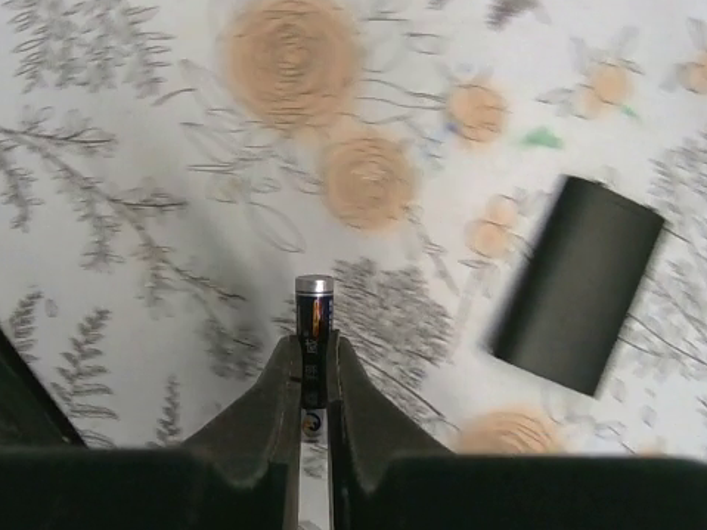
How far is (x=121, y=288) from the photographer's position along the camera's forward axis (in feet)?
0.550

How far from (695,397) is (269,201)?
6.32 inches

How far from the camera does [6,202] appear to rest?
15.9cm

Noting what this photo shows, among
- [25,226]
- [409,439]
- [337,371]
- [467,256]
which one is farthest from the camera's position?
[467,256]

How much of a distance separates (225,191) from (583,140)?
0.112 metres

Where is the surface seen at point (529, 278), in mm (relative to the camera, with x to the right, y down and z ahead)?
(55, 4, 184)

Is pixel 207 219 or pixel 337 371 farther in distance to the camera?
pixel 207 219

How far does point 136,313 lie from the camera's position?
169mm

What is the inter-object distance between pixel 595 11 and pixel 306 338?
0.438ft

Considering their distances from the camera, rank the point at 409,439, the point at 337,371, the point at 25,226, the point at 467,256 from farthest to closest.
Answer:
the point at 467,256, the point at 25,226, the point at 337,371, the point at 409,439

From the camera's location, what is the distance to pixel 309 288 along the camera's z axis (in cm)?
13.9

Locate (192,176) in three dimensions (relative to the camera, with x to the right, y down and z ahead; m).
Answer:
(-0.047, -0.026, 0.167)

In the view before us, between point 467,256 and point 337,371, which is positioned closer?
point 337,371

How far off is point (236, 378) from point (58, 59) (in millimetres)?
105

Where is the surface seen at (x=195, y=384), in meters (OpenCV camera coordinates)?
(-0.049, 0.037, 0.175)

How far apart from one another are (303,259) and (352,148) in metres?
0.036

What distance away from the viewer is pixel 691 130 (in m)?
0.191

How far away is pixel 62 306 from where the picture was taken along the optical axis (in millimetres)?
166

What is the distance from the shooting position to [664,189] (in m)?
0.192

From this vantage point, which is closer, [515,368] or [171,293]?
[171,293]

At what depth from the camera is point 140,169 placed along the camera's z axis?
0.539 ft

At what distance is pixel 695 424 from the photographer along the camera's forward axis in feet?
0.675
